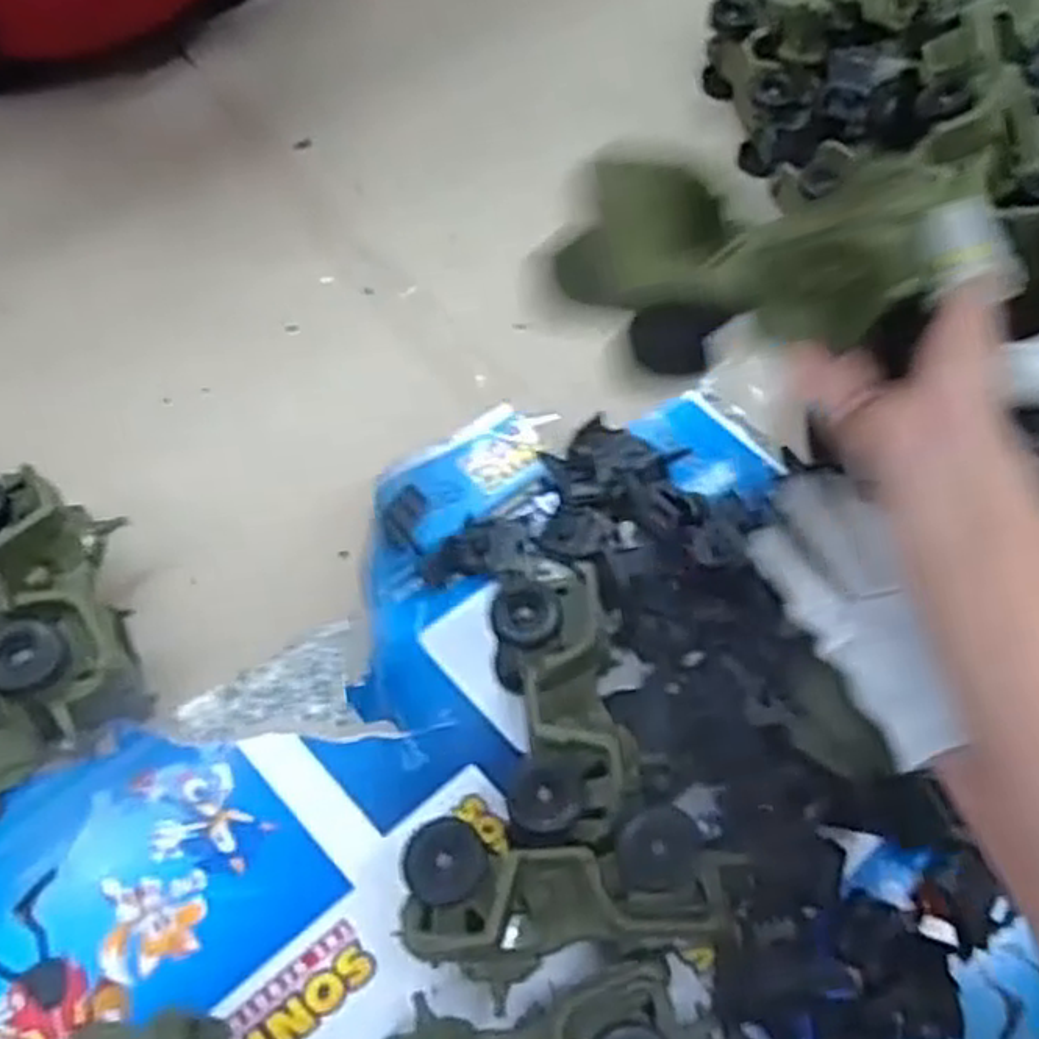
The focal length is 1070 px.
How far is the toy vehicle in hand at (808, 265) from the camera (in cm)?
45.3
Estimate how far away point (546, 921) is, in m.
0.54
